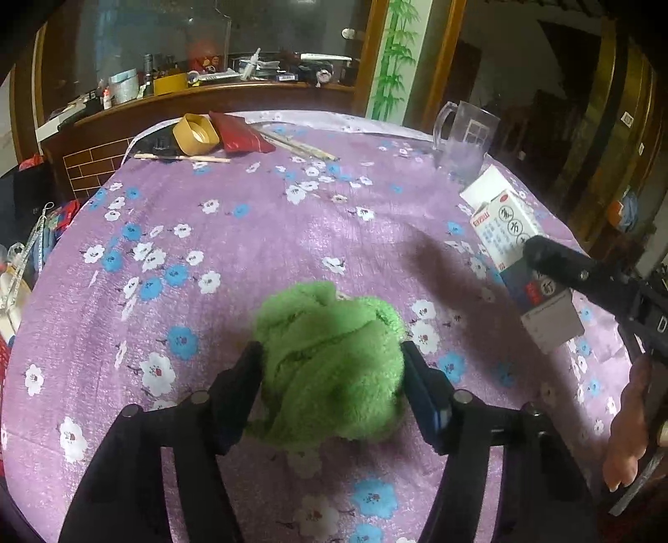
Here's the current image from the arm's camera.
camera-to-green cloth at (330, 363) distance:
83 mm.
nearer item, pixel (178, 315) vs the table at (259, 234):
Pixel (178, 315).
farther object (pixel (313, 476) | pixel (358, 377)):
Pixel (313, 476).
the green cloth at (330, 363) ↔ the table at (259, 234) distance:
165 mm.
